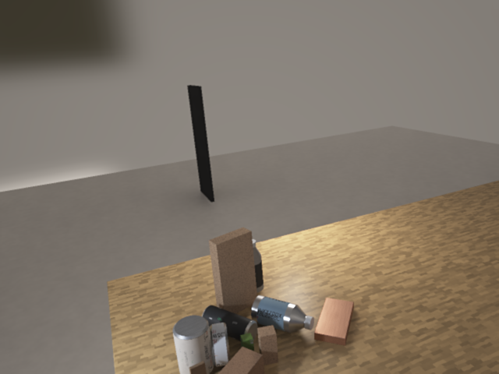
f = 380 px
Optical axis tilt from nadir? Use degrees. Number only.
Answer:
72
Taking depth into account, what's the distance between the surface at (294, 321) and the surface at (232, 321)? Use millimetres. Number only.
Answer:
141
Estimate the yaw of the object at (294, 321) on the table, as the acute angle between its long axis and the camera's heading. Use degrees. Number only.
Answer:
59
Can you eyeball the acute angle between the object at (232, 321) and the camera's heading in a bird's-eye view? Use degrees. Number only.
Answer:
54
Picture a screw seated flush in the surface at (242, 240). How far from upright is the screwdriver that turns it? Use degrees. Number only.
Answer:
90
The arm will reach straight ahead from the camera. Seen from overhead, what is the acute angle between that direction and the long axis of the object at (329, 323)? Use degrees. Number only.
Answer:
23
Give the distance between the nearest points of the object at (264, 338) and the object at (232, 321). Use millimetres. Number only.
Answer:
37
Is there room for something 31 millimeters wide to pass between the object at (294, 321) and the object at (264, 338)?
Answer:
yes
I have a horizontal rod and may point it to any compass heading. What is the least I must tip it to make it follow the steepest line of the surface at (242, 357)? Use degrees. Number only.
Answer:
0
